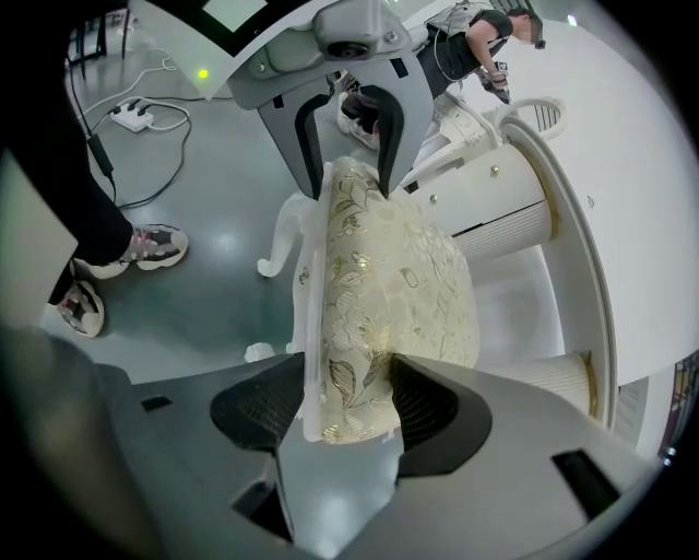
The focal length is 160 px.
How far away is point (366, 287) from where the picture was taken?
10.1 centimetres

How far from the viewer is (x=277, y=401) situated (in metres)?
0.060

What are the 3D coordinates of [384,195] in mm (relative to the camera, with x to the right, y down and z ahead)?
(26, -61, 117)

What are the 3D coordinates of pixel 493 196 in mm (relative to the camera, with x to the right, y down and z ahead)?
(431, -240, 381)

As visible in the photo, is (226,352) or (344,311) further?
(226,352)

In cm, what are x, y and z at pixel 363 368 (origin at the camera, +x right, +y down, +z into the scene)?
(0.7, 5.1, 8.4)

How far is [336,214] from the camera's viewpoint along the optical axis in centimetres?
10.8

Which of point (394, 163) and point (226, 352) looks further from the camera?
point (226, 352)

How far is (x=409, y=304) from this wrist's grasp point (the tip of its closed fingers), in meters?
0.058

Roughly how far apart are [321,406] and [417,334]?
0.258 ft

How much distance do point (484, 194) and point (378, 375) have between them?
23.33 inches

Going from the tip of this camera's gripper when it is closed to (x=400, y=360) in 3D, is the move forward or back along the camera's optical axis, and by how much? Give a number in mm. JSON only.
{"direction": "back", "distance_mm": 26}

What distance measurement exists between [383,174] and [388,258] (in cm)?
6.5

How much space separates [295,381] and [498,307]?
95.1 cm

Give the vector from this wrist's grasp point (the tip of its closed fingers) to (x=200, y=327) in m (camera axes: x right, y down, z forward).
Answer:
(-0.310, 0.057, 0.161)

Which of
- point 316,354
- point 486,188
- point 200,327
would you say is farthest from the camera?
point 486,188

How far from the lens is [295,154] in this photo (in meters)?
0.088

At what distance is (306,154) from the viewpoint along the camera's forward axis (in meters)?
0.089

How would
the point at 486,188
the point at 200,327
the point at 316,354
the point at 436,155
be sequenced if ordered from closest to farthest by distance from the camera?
the point at 316,354
the point at 200,327
the point at 486,188
the point at 436,155

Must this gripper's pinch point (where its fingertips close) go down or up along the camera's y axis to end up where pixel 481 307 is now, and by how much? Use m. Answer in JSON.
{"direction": "down", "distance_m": 0.113}

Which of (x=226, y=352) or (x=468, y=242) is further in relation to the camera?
(x=468, y=242)

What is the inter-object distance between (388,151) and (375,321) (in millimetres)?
111

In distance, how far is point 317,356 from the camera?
0.286 feet

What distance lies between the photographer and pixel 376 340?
0.308ft

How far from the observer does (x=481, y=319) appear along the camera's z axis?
0.698m

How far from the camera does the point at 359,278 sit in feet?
0.333
